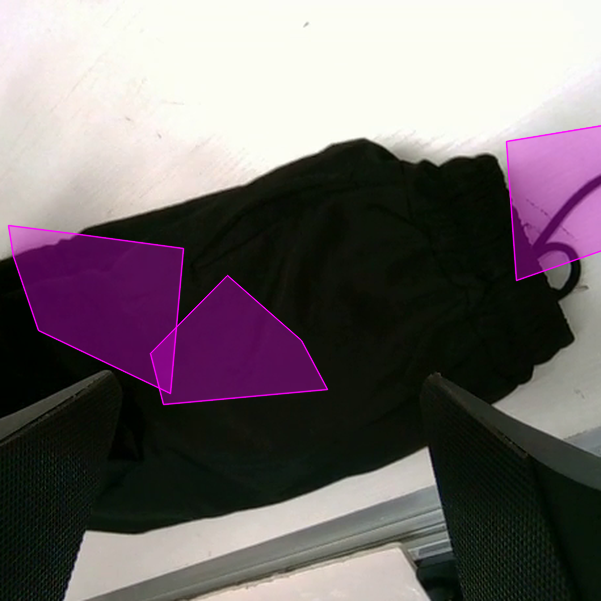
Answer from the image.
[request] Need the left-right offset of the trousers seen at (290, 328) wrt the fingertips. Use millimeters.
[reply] right: 6mm
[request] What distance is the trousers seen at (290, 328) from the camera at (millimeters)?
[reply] roughly 306mm
